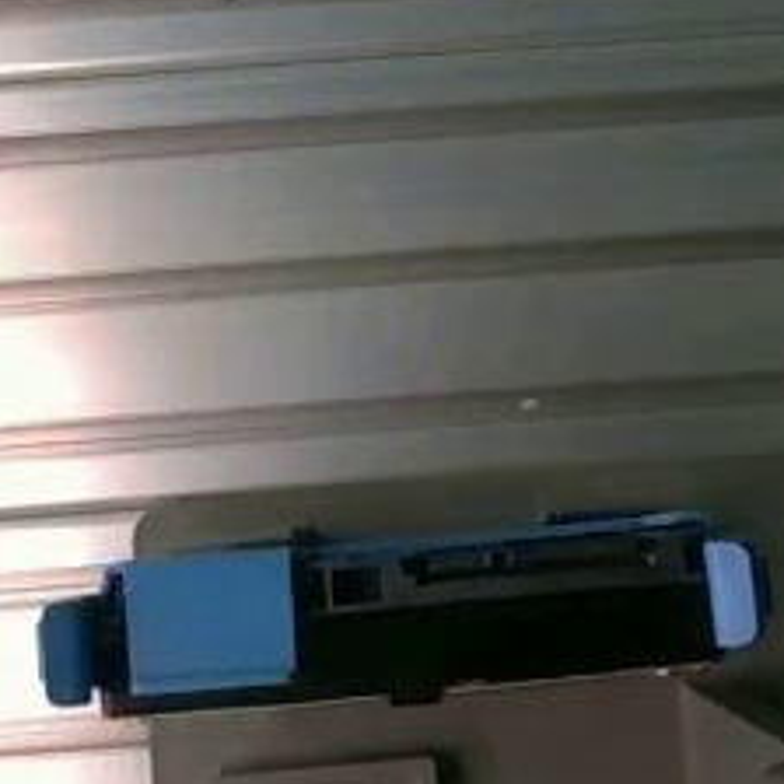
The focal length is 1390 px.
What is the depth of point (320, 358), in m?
0.380
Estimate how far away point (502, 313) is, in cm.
38.2
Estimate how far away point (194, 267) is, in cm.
38.1
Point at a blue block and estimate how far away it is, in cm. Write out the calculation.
Position in the image: (208, 614)
Endpoints: (128, 628), (292, 615)
Span in the image = √((292 − 128)² + (628 − 615)²) = 165 px
Actual span ≈ 2.6 cm
Depth = focal length × actual span ÷ span in the image = 1390 × 2.6 ÷ 165 = 21.9 cm
